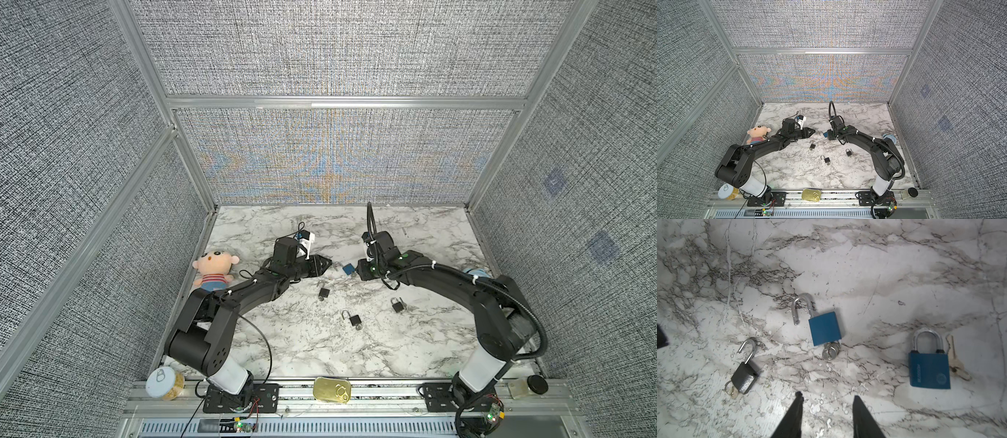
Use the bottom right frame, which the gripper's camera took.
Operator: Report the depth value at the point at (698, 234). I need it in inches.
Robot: 9.6 inches.
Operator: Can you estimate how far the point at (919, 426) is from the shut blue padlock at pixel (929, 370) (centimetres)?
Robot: 6.2 centimetres.
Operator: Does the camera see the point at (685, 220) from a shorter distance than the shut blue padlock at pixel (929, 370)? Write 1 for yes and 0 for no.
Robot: 0
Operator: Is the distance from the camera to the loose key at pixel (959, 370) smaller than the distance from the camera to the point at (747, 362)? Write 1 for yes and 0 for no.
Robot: 1
